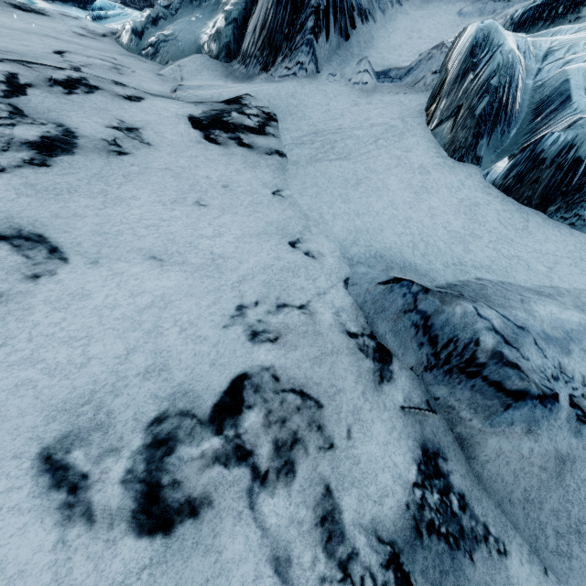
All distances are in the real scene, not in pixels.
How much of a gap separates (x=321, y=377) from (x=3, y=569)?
1.78 metres

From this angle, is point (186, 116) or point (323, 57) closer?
point (186, 116)

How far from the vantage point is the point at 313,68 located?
286 inches

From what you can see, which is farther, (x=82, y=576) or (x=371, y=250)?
(x=371, y=250)

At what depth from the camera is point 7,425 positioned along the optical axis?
60.7 inches

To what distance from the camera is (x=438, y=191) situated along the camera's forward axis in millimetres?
4281

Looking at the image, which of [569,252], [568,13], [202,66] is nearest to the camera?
[569,252]

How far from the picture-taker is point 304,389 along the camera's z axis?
6.78 ft

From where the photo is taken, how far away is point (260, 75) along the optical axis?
26.3 ft

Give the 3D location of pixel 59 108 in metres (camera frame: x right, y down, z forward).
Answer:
(-3.19, -2.51, 3.99)

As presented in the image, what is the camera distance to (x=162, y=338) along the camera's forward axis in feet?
6.92

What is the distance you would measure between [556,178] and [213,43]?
984cm

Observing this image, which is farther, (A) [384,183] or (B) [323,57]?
(B) [323,57]

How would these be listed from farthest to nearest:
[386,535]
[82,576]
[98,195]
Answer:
[98,195] > [386,535] > [82,576]

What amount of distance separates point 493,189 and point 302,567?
494cm

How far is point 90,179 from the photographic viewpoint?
329cm

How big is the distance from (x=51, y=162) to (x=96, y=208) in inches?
35.1

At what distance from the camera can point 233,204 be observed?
379cm

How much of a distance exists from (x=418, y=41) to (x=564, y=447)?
10.6 m

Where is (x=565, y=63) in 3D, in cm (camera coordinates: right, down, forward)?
(443, -373, 476)

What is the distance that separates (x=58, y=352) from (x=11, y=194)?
193 centimetres

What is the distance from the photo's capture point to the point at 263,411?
6.13 ft

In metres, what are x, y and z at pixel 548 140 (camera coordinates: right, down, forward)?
(3.24, -1.93, 3.71)
